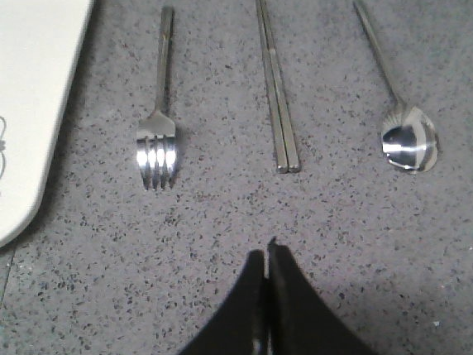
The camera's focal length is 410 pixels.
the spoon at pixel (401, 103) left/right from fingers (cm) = right 9.3
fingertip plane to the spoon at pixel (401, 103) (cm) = 18.5
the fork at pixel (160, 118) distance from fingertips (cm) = 17.3
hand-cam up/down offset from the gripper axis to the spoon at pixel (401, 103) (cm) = up 1.3
